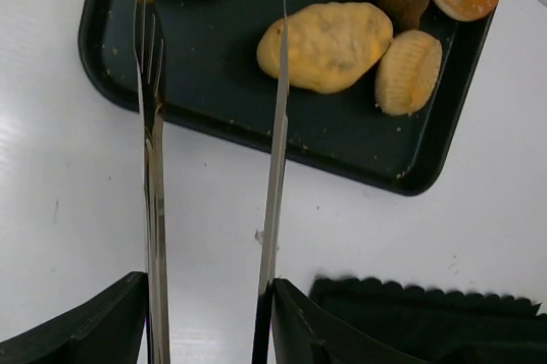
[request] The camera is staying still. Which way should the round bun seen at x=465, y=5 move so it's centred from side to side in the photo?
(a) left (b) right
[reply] a
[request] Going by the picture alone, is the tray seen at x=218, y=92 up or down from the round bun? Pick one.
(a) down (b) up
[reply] a
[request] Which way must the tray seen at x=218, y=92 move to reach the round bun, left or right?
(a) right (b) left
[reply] a
